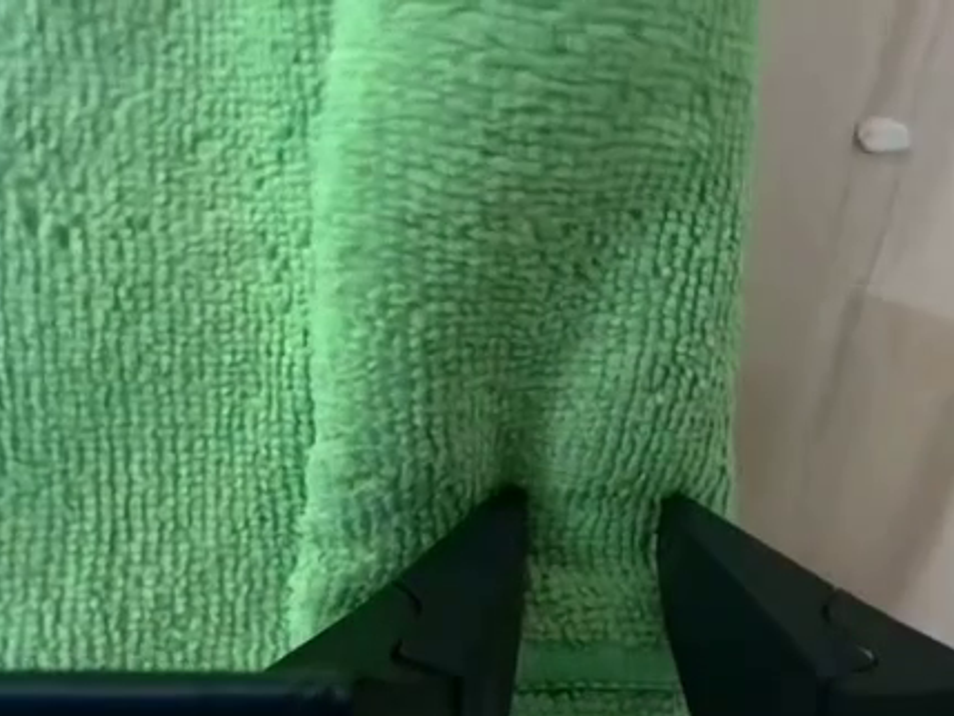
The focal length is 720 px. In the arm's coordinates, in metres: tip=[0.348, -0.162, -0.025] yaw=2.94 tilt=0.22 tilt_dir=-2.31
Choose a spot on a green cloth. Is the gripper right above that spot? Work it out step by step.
Green cloth: at (281, 256)
Going straight down, the gripper lands at: (604, 532)
Offset right in the picture ≈ -0.047 m
Offset up in the picture ≈ 0.041 m
Picture right, in the arm's axes = (cos(yaw), sin(yaw)) = (cos(2.94), sin(2.94)) = (-0.980, 0.200)
Picture up, in the arm's axes = (-sin(yaw), cos(yaw)) = (-0.200, -0.980)
Move = offset right · picture right + offset up · picture up = -0.047 · (-0.980, 0.200) + 0.041 · (-0.200, -0.980) = (0.038, -0.050) m
New position = tip + move = (0.348, -0.162) + (0.038, -0.050) = (0.386, -0.212) m
Length of the move = √(0.038² + (-0.050)²) = 0.063 m
Lined up (within 0.02 m)? 0.063 ≥ 0.02, so no
